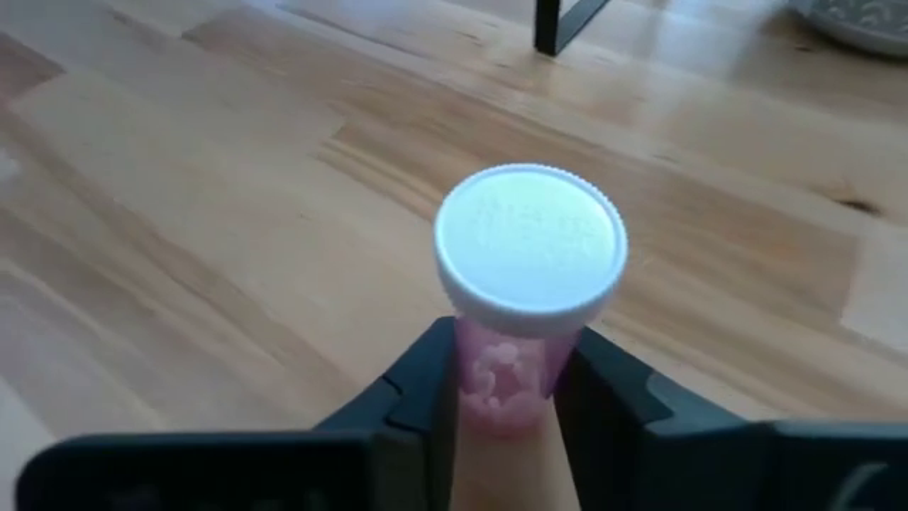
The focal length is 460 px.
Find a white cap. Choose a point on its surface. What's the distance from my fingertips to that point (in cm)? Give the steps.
Where the fingertips would meet: at (507, 334), depth: about 10.9 cm
White cap: at (531, 234), depth: about 6.3 cm
Ahead = object depth - fingertip depth = 6.3 - 10.9 = -4.6 cm
Right of the fingertips: about -0.1 cm
Down from the fingertips: about -2.1 cm
Distance = sqrt(ahead^2 + right^2 + down^2) = sqrt((-4.6)^2 + (-0.1)^2 + (-2.1)^2) = 5.1 cm
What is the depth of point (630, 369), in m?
0.077
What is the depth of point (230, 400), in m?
0.116
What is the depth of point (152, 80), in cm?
20.0
